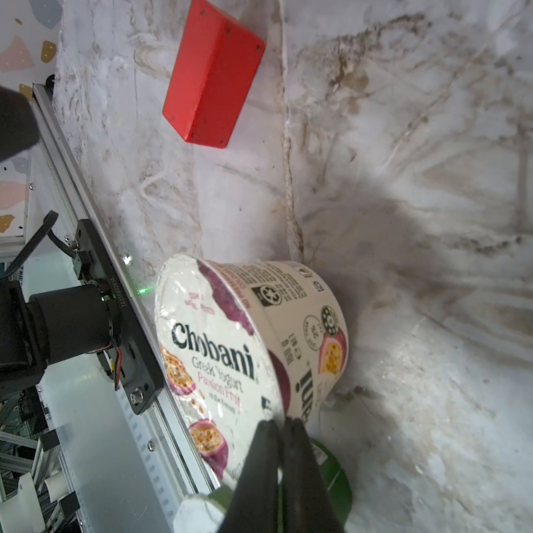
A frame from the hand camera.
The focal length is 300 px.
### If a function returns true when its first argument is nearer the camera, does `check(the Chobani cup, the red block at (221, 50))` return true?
yes

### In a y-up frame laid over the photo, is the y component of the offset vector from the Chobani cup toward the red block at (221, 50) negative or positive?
positive

